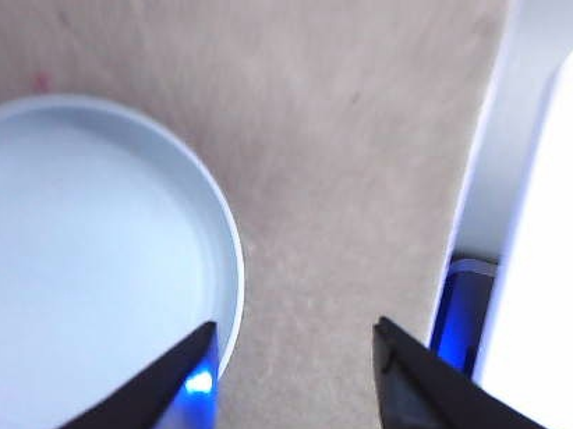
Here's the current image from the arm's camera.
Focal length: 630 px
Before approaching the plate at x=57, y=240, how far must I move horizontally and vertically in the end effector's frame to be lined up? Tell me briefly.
It's 136 mm left and 70 mm down.
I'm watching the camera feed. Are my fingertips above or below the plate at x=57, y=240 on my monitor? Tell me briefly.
The fingertips appear below the plate at x=57, y=240 in the photo.
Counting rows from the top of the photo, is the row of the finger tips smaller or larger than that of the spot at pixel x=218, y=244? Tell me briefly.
The row number is larger for the finger tips.
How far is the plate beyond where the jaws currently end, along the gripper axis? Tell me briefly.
Roughly 218 mm ahead of the tips.
